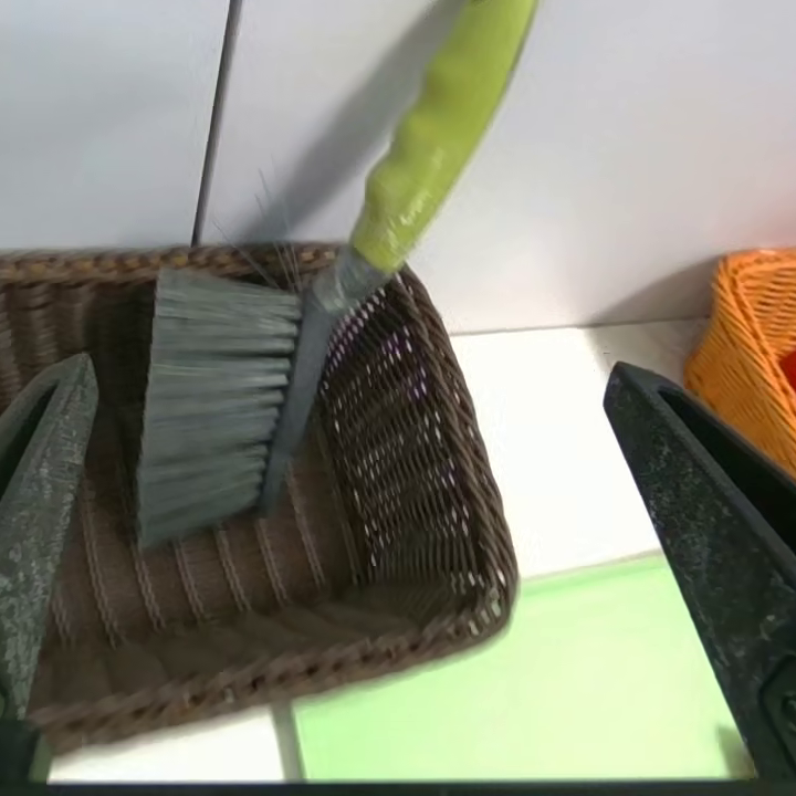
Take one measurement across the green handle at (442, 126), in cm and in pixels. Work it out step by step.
Real span ≈ 2.4 cm
Edge pixels: (410, 109), (476, 145)
Apparent span = √((476 - 410)² + (145 - 109)²) = 75 px
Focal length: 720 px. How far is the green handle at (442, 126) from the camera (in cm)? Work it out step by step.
Depth = focal length · real span / apparent span = 720 · 2.4 / 75 = 23.0 cm
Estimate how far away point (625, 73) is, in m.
0.295
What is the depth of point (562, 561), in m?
0.425
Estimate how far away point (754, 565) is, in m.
0.082
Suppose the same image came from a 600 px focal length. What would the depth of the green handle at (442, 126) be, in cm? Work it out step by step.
Depth = focal length · real span / apparent span = 600 · 2.4 / 75 = 19.2 cm
